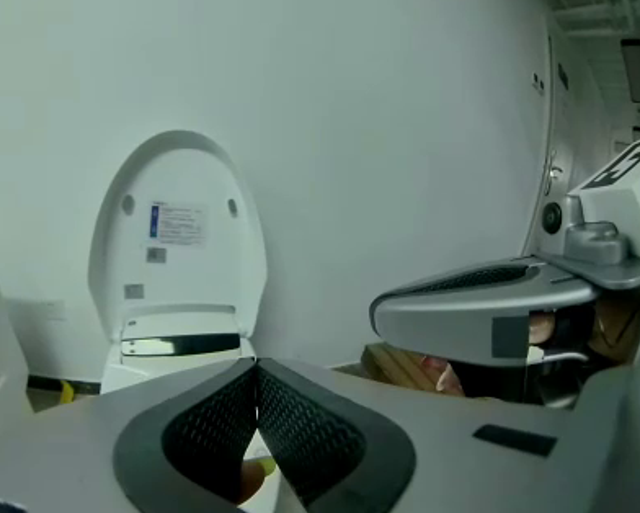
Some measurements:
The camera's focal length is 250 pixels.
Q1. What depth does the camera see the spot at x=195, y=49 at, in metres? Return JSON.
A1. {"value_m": 0.467}

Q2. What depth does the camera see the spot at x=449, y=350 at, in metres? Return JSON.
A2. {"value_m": 0.099}

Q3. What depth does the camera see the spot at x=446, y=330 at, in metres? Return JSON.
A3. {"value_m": 0.101}

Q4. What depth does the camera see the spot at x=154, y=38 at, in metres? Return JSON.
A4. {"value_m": 0.405}

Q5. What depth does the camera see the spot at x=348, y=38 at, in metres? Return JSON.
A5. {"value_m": 0.636}

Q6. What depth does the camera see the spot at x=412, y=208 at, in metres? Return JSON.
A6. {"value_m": 0.990}

